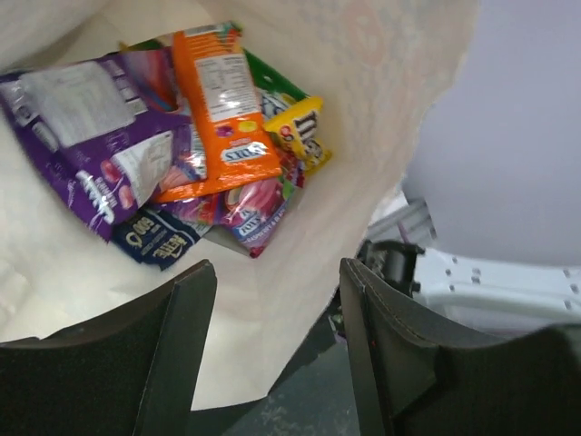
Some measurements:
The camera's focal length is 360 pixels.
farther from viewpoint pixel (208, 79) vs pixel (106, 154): pixel (208, 79)
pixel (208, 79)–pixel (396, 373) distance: 34.1 cm
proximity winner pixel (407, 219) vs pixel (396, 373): pixel (396, 373)
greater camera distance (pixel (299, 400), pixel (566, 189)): pixel (566, 189)
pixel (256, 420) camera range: 43.3 cm
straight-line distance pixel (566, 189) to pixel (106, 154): 63.7 cm
